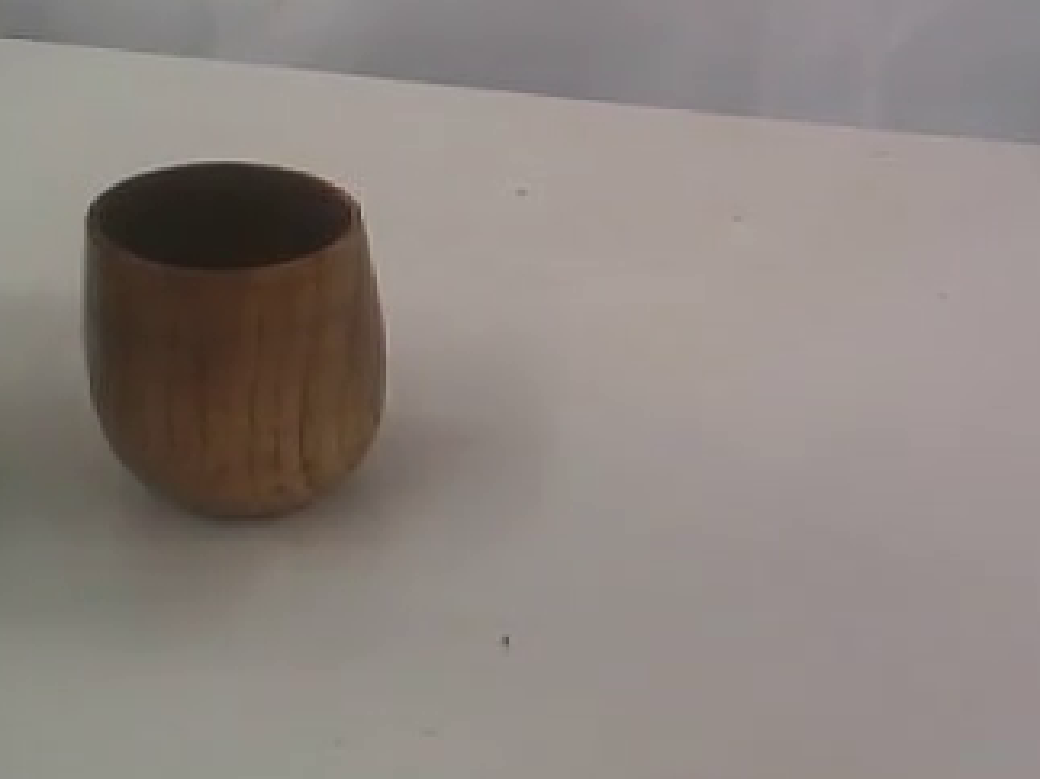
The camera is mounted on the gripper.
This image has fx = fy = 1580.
A grasp on the wooden cup requires a jaw opening of about 7.9 centimeters.
The distance from the camera to the wooden cup is 41.1 centimeters.
